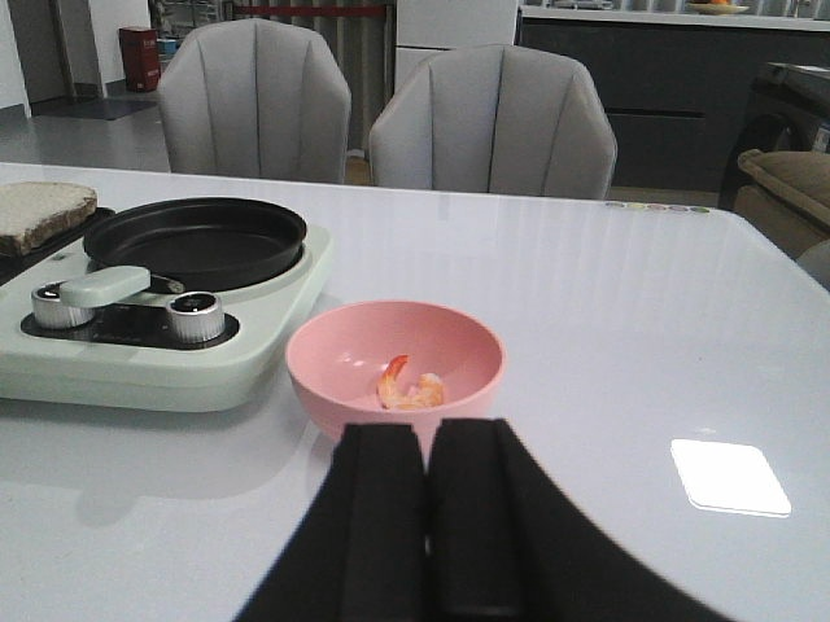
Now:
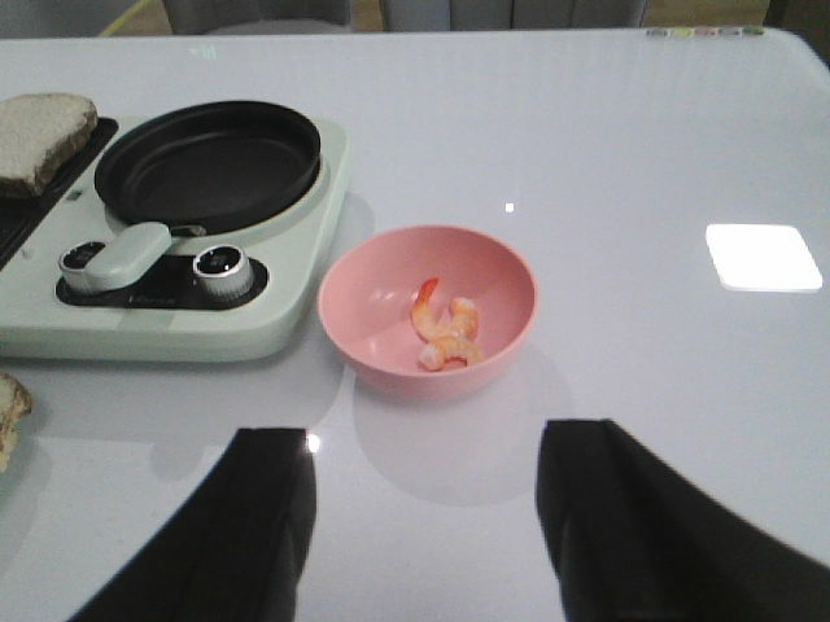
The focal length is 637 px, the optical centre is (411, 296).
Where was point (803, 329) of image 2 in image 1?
[767, 432]
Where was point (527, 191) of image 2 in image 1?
[497, 304]
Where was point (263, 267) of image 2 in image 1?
[236, 320]
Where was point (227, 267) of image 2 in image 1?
[200, 309]
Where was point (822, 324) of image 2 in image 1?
[785, 429]
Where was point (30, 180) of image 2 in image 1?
[19, 238]
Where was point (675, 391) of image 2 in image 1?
[643, 476]
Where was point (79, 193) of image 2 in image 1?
[64, 256]
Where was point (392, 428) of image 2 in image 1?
hidden
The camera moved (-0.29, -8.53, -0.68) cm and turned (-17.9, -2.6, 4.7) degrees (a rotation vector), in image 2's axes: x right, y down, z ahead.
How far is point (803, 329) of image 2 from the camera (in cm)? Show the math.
Same point in image 1: (767, 432)
Lens distortion: small
Corrected for the turn = (767, 432) rotated by (17.9, 2.6, -4.7) degrees = (804, 201)
Shift in y = 201 - 329 = -128 px
Pixels from centre = 201 - 296 = -95 px
Depth = (focal length * move down - pixels from centre * move ahead) / shift = (637 * (-8.53) - (-95) * (-0.68)) / (-128) = (-5433.61 - 64.6) / (-128) = -5498.21 / (-128) = 43.0 cm
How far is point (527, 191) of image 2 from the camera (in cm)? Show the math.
Same point in image 1: (497, 304)
Lens distortion: small
Corrected for the turn = (497, 304) rotated by (17.9, 2.6, -4.7) degrees = (524, 90)
Shift in y = 90 - 191 = -101 px
Pixels from centre = 90 - 296 = -206 px
Depth = (focal length * move down - pixels from centre * move ahead) / shift = (637 * (-8.53) - (-206) * (-0.68)) / (-101) = (-5433.61 - 140.08) / (-101) = -5573.69 / (-101) = 55.2 cm
